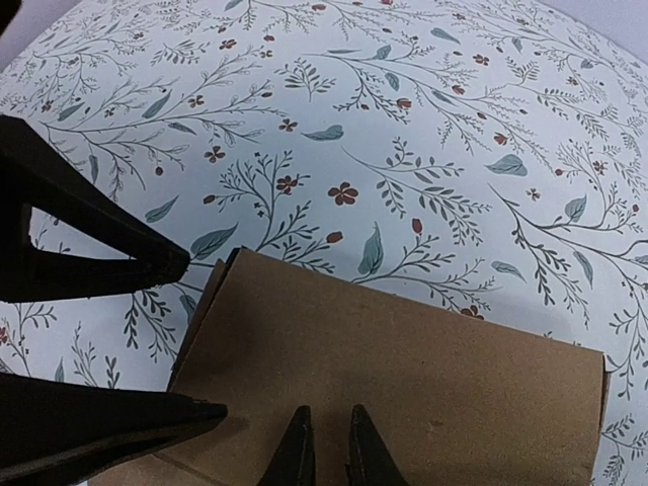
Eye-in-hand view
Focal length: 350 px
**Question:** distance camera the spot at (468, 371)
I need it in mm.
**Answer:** 114

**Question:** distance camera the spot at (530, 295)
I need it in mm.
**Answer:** 180

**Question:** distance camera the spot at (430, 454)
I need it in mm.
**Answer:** 100

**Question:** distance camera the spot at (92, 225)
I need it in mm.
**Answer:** 86

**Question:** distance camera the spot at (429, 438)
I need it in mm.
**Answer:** 103

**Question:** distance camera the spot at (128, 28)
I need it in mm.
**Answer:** 311

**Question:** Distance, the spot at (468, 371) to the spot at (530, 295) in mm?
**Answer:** 97

